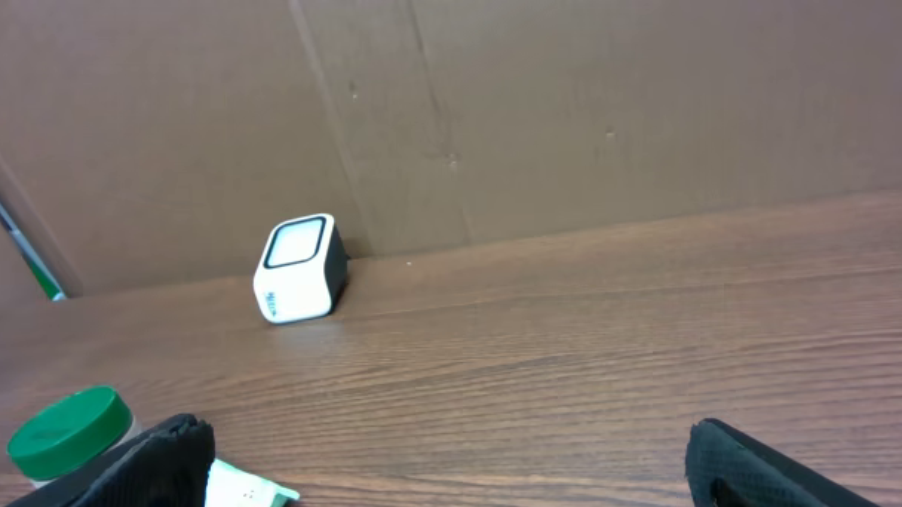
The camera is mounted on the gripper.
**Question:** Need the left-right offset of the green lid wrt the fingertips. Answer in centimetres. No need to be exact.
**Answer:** left: 26 cm

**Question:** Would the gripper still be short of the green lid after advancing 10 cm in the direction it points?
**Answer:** yes

